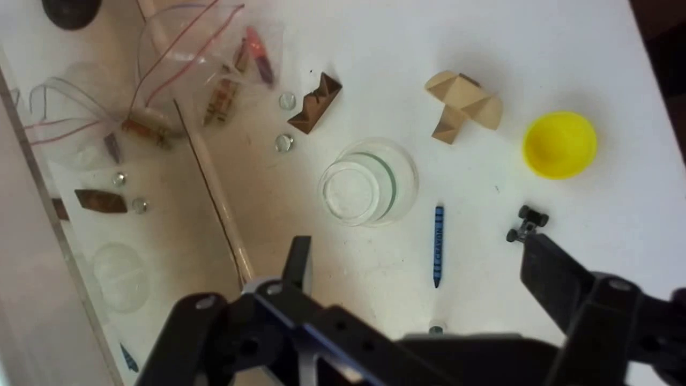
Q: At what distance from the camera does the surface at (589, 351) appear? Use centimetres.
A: 8.1 cm.
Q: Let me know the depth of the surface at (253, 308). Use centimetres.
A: 11.3 cm.
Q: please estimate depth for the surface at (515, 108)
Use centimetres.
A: 37.5 cm.
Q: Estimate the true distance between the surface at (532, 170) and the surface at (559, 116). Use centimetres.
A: 5.3 cm.
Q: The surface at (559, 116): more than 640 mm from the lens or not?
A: No.
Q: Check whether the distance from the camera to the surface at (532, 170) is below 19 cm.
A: No.
